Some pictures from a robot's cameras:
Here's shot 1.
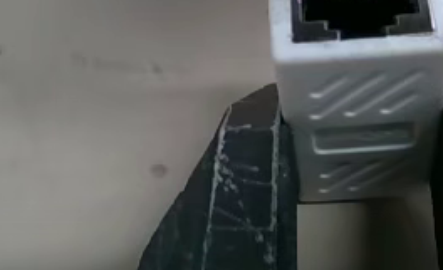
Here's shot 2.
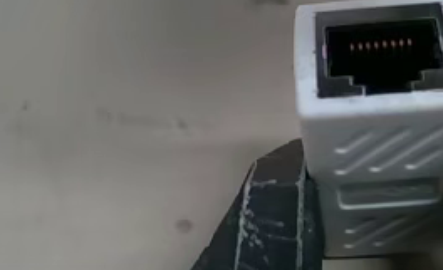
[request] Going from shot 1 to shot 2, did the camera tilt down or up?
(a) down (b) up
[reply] b
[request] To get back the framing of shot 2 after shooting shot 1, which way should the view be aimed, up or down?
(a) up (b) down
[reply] a
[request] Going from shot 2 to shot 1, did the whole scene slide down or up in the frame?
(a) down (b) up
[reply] b
